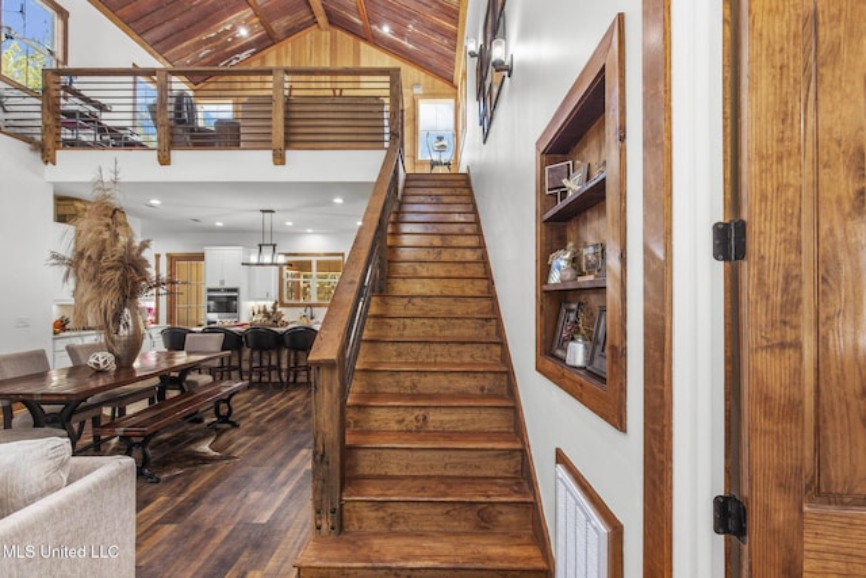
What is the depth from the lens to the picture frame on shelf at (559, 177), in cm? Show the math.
Opposite edges: (558, 162), (558, 192)
Physical span parallel to the image plane ≈ 12.8 cm
Span in the image = 192 - 162 = 30 px
Focal length ≈ 460 px
Depth = focal length × physical span / span in the image = 460 × 12.8 / 30 = 196.3 cm
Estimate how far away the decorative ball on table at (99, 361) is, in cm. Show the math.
Opposite edges: (86, 362), (115, 361)
Physical span parallel to the image plane ≈ 23.3 cm
Span in the image = √((115 - 86)² + (362 - 361)²) = 29 px
Depth = focal length × physical span / span in the image = 460 × 23.3 / 29 = 369.6 cm
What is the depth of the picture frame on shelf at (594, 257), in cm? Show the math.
Opposite edges: (595, 242), (595, 276)
Physical span parallel to the image plane ≈ 12.5 cm
Span in the image = 276 - 242 = 34 px
Depth = focal length × physical span / span in the image = 460 × 12.5 / 34 = 169.1 cm
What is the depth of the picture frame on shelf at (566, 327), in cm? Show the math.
Opposite edges: (572, 302), (560, 359)
Physical span parallel to the image plane ≈ 26.1 cm
Span in the image = √((572 - 560)² + (359 - 302)²) = 58 px
Depth = focal length × physical span / span in the image = 460 × 26.1 / 58 = 207.0 cm
